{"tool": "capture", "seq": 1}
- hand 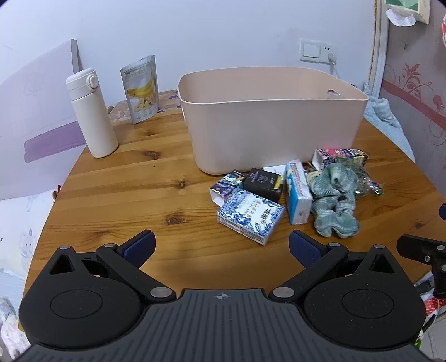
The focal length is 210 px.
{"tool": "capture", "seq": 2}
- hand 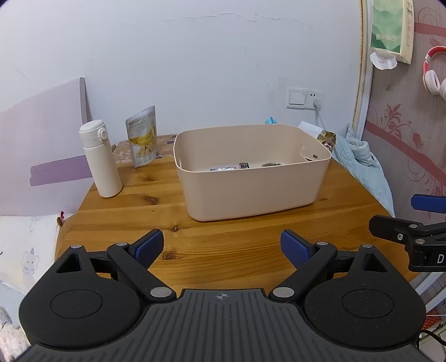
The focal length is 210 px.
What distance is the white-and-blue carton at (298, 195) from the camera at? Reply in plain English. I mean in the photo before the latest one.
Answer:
Roughly 211 millimeters from the viewpoint.
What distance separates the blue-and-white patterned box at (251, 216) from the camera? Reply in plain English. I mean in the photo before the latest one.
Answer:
Somewhere near 226 millimeters.
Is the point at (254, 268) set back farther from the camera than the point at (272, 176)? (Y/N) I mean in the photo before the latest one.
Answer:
N
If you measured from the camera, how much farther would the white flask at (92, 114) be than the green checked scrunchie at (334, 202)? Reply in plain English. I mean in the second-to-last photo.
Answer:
My estimate is 99 millimeters.
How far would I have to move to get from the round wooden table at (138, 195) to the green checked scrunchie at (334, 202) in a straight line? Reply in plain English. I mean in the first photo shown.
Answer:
About 267 millimeters, straight-line.
